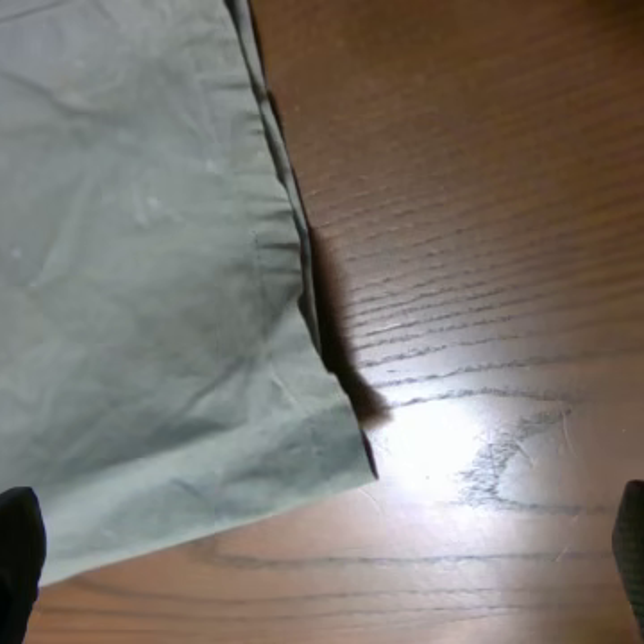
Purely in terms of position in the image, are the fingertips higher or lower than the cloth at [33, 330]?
lower
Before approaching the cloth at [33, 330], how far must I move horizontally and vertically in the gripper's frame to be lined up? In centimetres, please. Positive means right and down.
-13.5, 4.4
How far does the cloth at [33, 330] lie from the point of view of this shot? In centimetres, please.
26.5
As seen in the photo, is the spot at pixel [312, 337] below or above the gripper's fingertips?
above
